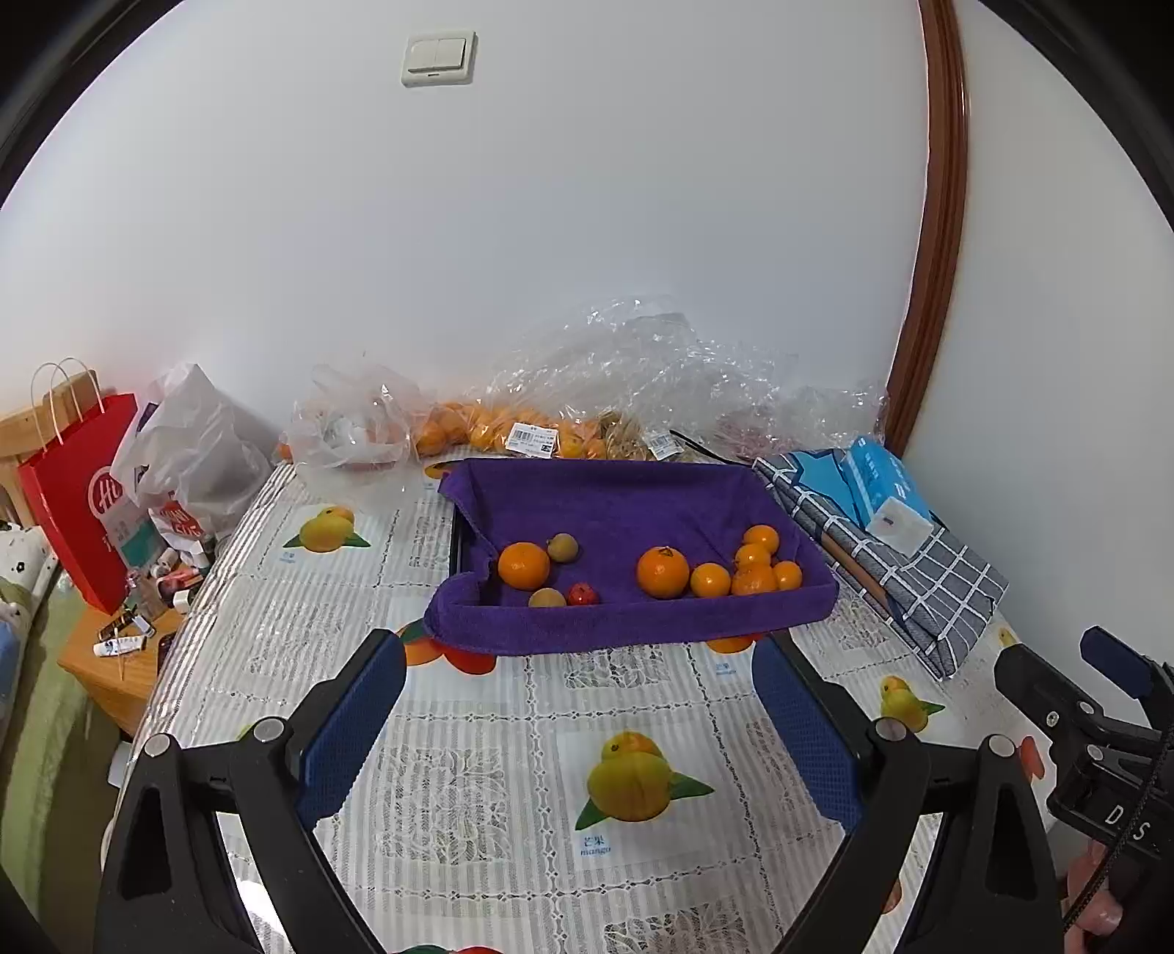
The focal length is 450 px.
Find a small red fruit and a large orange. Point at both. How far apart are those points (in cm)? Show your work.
Small red fruit: pixel (580, 594), depth ≈ 34.1 cm
Large orange: pixel (662, 571), depth ≈ 35.8 cm
Offset across the image ≈ 6.7 cm
Depth offset = 35.8 - 34.1 = 1.7 cm
Total distance = √(offset across the image² + depth offset²) = √(6.7² + 1.7²) = 6.9 cm
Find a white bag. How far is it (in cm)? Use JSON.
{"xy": [193, 472], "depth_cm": 41.3}
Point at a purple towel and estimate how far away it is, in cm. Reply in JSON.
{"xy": [621, 508], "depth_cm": 47.4}
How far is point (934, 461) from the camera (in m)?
0.617
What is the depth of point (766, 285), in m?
0.564
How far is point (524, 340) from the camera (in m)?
0.564
